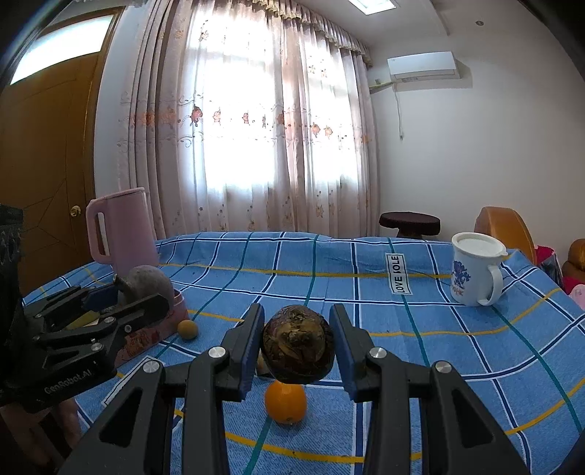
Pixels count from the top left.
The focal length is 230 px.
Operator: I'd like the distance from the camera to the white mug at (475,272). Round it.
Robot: 25 cm, roughly.
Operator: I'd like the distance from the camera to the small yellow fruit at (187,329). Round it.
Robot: 25 cm, roughly.
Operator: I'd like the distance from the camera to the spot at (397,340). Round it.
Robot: 23 cm, roughly.
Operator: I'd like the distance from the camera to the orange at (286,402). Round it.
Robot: 14 cm, roughly.
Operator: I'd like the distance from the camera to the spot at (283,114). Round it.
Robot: 131 cm, roughly.
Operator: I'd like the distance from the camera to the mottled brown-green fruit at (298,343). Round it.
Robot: 9 cm, roughly.
